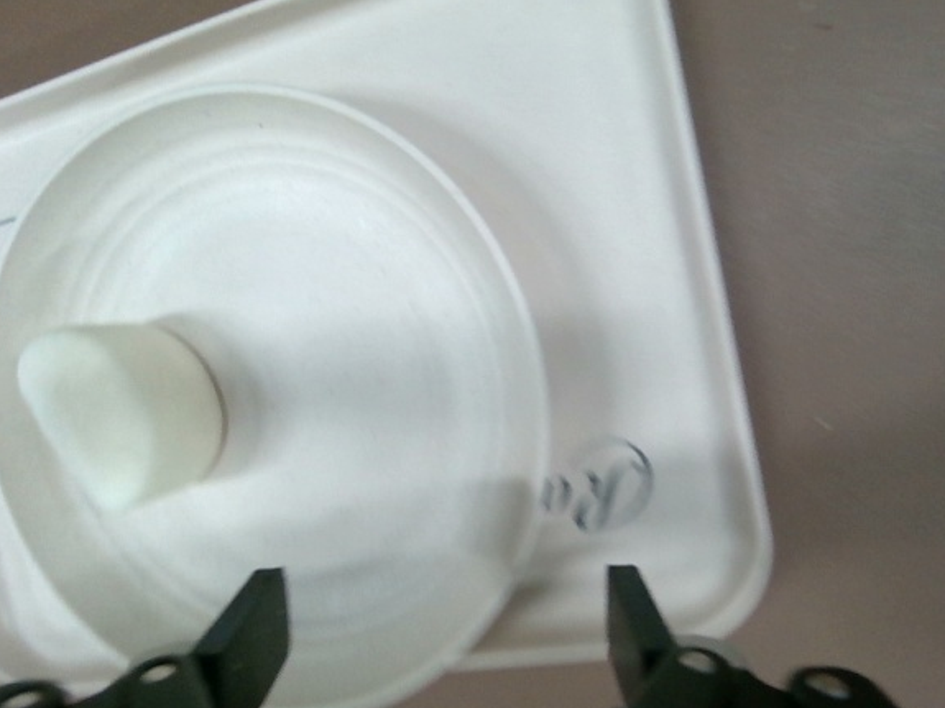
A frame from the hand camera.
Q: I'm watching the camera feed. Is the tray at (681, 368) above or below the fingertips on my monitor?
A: The tray at (681, 368) appears above the fingertips in the photo.
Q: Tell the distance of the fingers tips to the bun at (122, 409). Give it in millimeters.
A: approx 120 millimeters
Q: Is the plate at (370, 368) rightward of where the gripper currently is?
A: No
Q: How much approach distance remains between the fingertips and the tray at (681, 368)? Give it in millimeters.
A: 32 millimeters from the fingertips.
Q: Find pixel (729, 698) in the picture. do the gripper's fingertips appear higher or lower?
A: The gripper's fingertips are higher in the picture.
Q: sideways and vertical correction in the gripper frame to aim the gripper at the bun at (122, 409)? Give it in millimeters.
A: The in-plane displacement from the gripper axis to the bun at (122, 409) amounts to 105 millimeters left and 37 millimeters up.
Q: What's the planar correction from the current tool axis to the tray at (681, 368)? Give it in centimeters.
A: It's 6.9 centimeters right and 5.2 centimeters up in the gripper's frame.
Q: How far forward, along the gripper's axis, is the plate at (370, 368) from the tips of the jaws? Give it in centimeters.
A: Close to 5.4 centimeters.
